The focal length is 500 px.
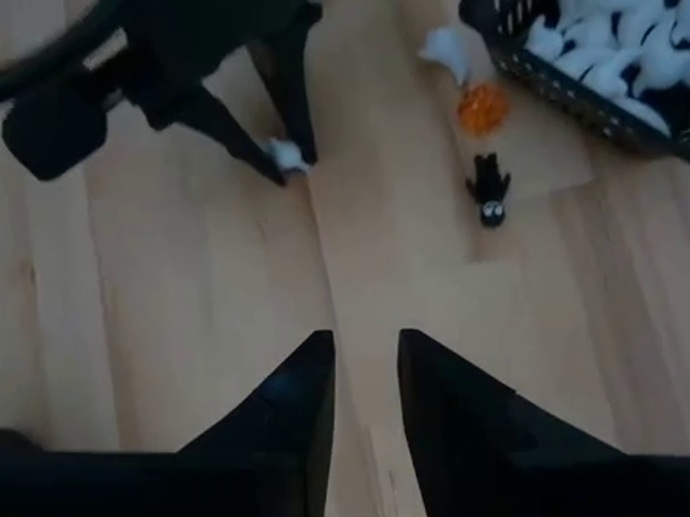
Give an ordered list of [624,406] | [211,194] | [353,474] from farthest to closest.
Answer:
[211,194] > [353,474] > [624,406]

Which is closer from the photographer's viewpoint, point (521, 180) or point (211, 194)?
point (521, 180)

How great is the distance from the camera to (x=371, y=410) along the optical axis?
24.5 centimetres

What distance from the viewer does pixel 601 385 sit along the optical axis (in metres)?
0.225

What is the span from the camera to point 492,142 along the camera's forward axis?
9.85 inches

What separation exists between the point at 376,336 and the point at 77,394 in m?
0.178

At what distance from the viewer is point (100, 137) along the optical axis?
8.05 inches

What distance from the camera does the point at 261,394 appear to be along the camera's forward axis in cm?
7.4

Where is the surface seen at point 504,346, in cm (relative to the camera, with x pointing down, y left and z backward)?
(4.1, -7.4, -23.6)

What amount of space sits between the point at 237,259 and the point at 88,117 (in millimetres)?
104

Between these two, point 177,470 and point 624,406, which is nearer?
point 177,470

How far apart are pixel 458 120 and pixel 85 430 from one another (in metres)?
0.265

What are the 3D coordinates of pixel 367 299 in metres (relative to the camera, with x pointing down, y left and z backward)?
(0.020, -0.011, -0.253)

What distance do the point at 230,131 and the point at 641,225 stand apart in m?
0.194

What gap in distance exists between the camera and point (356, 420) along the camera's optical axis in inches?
9.68

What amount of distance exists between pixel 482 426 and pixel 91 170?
301 mm

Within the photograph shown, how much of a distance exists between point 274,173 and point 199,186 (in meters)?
0.049

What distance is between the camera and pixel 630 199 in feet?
0.765

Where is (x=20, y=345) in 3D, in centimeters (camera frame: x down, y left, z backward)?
(5.3, 19.8, -29.5)

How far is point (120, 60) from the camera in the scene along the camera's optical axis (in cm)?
20.2

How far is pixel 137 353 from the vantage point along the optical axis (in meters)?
0.276

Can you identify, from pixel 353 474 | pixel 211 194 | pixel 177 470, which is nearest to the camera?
pixel 177 470

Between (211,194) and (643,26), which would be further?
(211,194)
